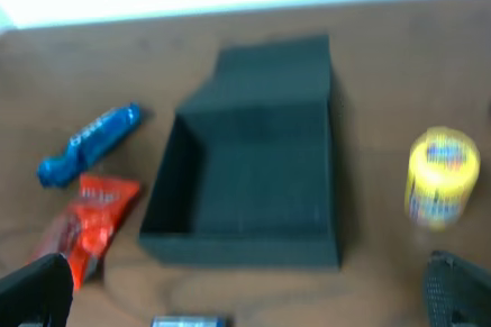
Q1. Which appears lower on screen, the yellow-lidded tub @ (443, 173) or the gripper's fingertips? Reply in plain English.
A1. In the frame, the gripper's fingertips appear lower than the yellow-lidded tub @ (443, 173).

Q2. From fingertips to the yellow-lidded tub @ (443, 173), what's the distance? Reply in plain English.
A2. About 27.7 centimetres from the yellow-lidded tub.

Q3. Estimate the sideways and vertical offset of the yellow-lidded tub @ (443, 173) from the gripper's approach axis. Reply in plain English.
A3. Go 17.0 centimetres right and 8.1 centimetres down.

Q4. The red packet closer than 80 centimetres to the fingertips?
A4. yes

